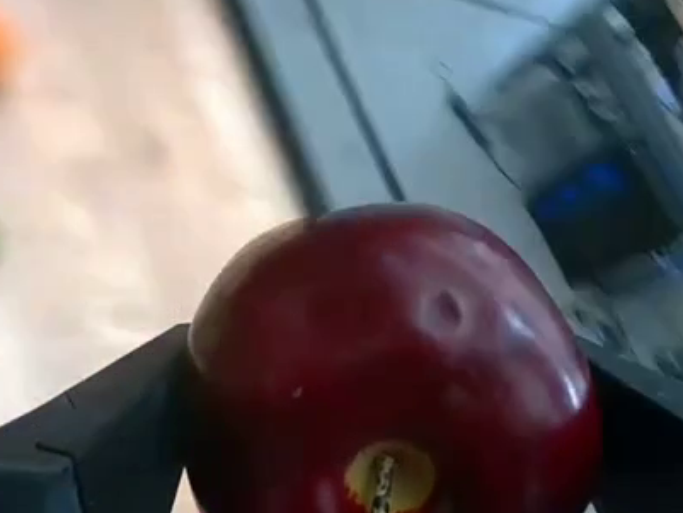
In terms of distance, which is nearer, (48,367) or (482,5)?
(48,367)

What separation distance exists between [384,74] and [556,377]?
2288 mm

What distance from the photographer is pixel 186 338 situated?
3.82 inches

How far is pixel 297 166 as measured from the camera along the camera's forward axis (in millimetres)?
520

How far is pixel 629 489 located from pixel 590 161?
98.70 inches

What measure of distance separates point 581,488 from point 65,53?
1.559ft

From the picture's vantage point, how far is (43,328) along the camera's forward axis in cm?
34.5

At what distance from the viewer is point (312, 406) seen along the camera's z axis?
7.2 cm

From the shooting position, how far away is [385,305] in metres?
0.07

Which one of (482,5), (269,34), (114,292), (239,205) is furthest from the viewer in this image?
(482,5)

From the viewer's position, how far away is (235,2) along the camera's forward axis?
0.55 meters

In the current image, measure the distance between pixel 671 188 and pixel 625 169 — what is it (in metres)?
0.18

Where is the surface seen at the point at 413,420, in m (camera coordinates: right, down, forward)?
(0.009, 0.021, 0.073)

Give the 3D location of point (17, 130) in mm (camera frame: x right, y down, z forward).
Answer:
(-228, -89, 385)

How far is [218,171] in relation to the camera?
474 millimetres

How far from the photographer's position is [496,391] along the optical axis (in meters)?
0.07

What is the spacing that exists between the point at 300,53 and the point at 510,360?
204.8 cm

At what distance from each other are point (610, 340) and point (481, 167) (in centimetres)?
93.7

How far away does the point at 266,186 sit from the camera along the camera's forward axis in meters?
0.50

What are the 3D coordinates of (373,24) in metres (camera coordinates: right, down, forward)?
(0.137, -0.981, 2.338)

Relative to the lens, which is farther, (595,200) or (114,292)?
(595,200)

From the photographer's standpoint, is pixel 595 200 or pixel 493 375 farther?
pixel 595 200

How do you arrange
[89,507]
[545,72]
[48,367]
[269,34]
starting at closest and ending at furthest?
[89,507], [48,367], [269,34], [545,72]
